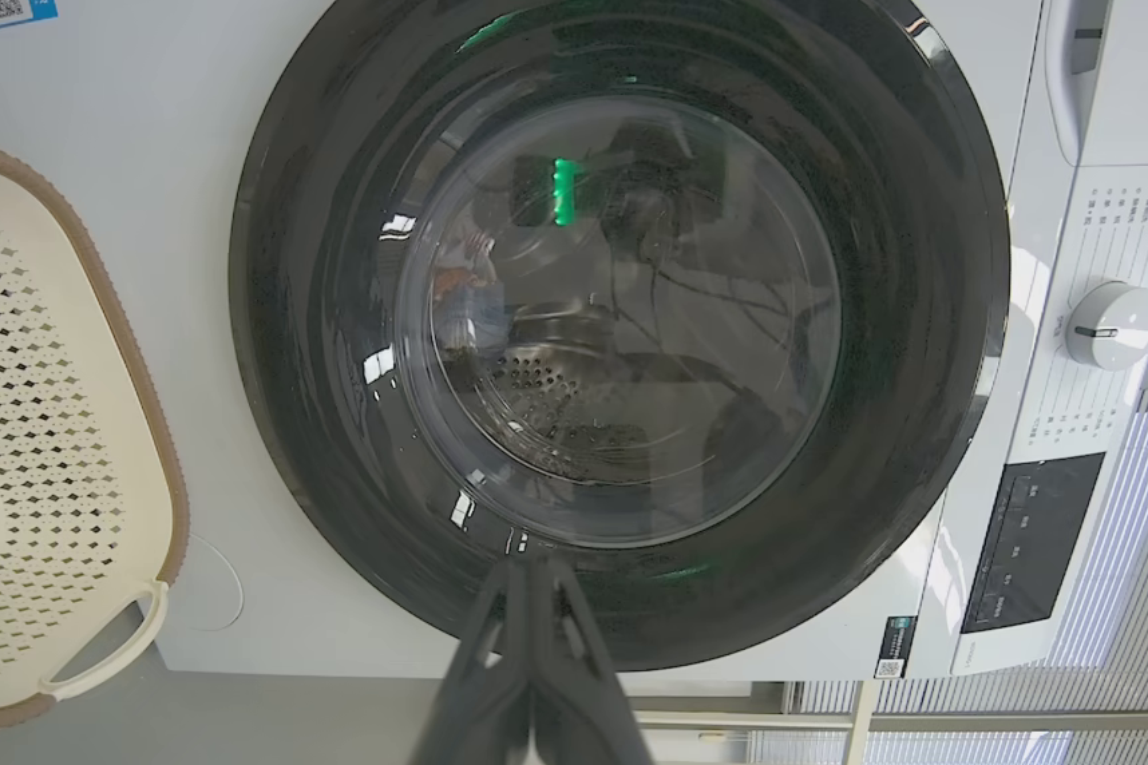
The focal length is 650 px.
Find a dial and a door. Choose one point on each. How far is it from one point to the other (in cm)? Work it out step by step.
Dial: pixel (1113, 325), depth ≈ 36.8 cm
Door: pixel (937, 329), depth ≈ 37.4 cm
Offset across the image ≈ 10.4 cm
Depth offset = 37.4 - 36.8 = 0.6 cm
Total distance = sqrt(offset across the image^2 + depth offset^2) = sqrt(10.4^2 + 0.6^2) = 10.4 cm
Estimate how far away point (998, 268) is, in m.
0.351
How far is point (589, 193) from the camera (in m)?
0.416
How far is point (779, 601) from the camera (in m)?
0.448
